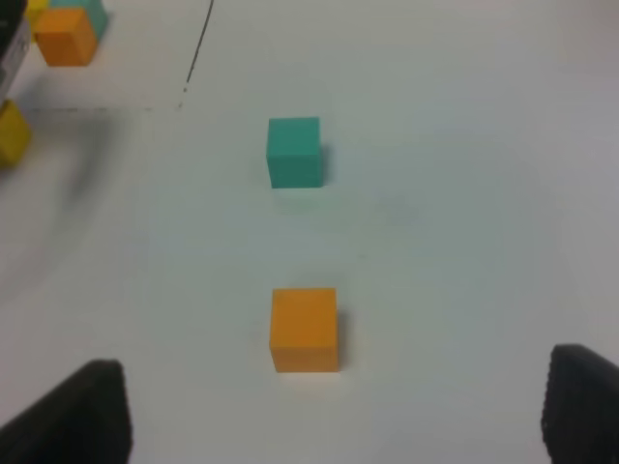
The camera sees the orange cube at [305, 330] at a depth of 0.35 meters.
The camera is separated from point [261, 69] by 0.58 meters.
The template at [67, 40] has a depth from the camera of 0.57 meters.
